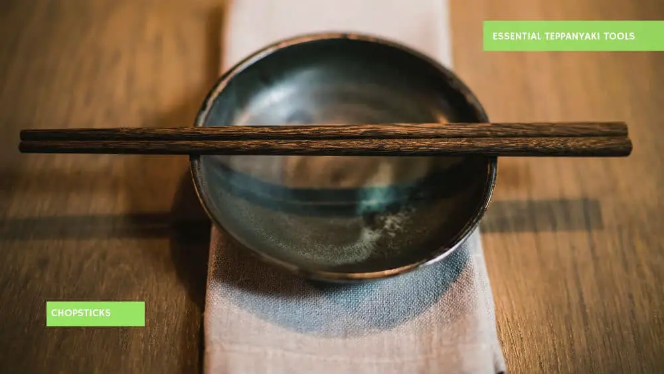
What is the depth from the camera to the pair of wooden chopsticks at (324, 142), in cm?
35.0
